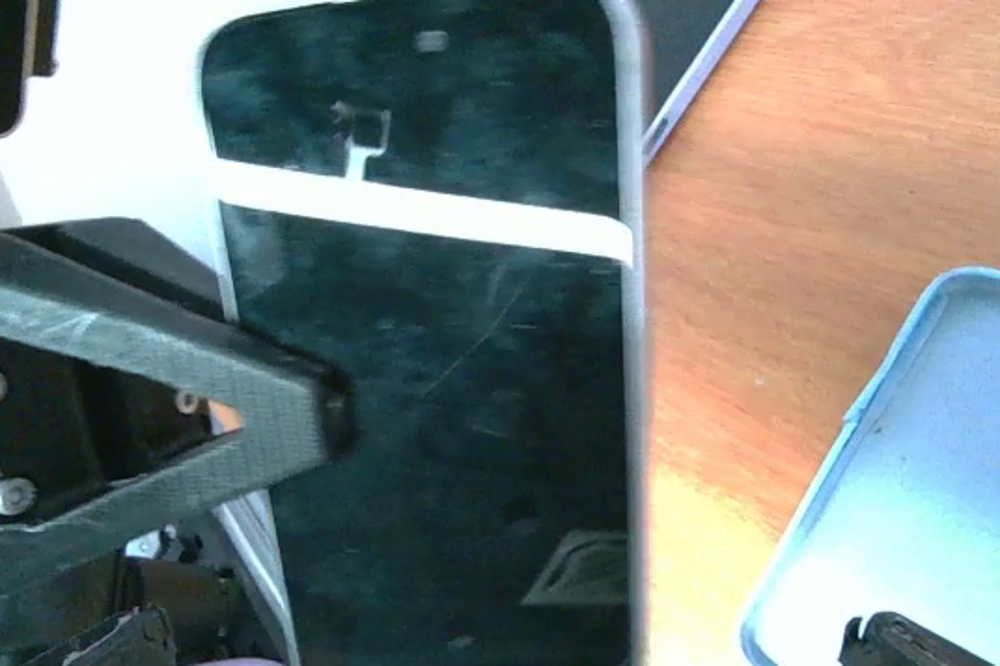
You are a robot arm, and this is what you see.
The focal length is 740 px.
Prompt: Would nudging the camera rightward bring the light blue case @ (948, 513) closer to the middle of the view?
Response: yes

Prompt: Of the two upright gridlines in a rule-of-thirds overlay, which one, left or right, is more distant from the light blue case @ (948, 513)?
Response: left

